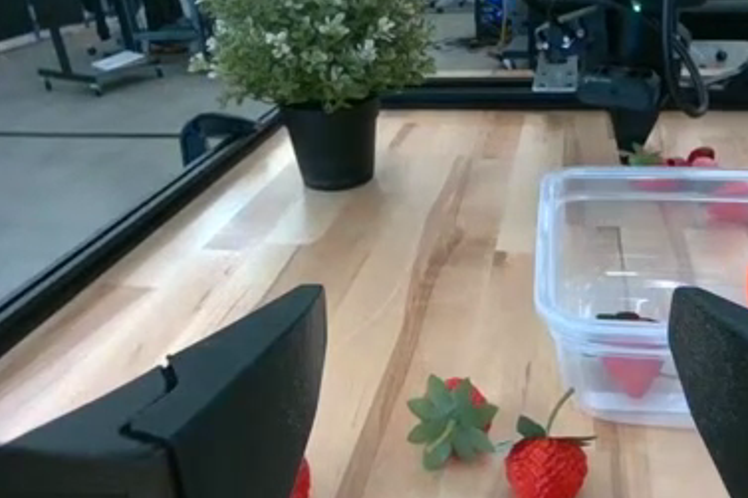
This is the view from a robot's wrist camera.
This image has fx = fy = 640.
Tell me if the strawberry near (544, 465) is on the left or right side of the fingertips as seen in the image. Right.
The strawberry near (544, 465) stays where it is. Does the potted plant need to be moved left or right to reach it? Right.
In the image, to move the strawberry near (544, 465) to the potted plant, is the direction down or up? Up.
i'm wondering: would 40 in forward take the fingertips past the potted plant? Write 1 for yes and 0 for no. 1
